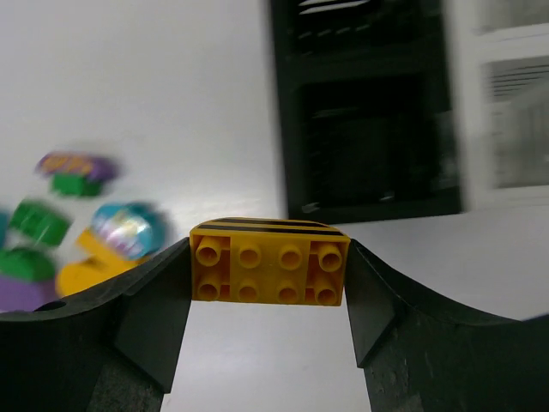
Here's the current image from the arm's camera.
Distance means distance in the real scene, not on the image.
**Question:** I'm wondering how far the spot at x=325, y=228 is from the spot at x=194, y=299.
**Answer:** Roughly 0.062 m.

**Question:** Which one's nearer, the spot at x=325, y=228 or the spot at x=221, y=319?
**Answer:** Should be the spot at x=325, y=228.

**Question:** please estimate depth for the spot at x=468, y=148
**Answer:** Roughly 0.195 m from the viewpoint.

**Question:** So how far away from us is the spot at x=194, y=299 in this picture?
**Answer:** Roughly 0.137 m.

